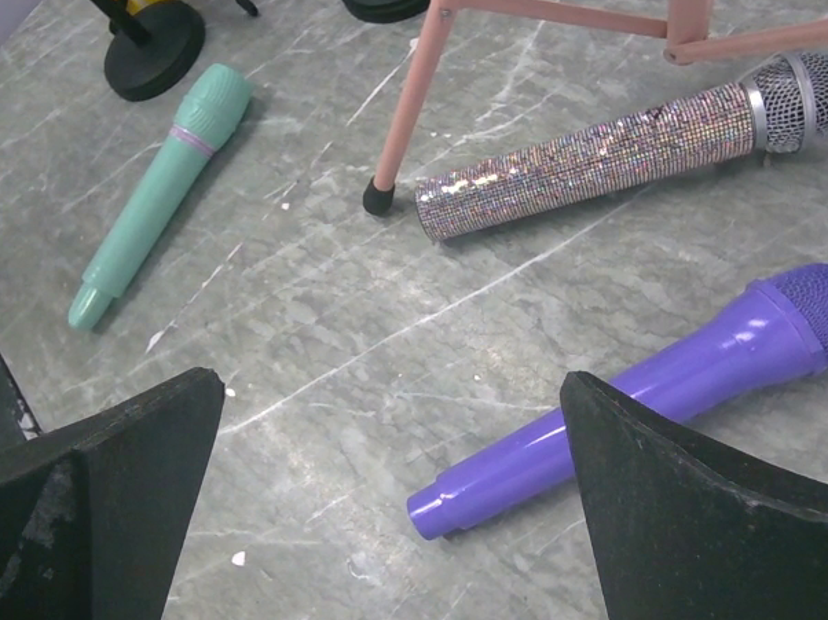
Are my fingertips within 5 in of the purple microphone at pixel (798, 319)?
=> No.
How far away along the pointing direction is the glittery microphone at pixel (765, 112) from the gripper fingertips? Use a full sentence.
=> The along-axis distance from the fingertips to the glittery microphone at pixel (765, 112) works out to 18.7 cm.
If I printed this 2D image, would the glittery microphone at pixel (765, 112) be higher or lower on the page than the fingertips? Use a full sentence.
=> The glittery microphone at pixel (765, 112) is higher in the 2D image.
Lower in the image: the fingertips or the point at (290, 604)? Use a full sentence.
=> The point at (290, 604) is lower in the image.
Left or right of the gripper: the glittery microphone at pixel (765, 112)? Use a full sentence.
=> To center on the glittery microphone at pixel (765, 112), the arm must translate right.
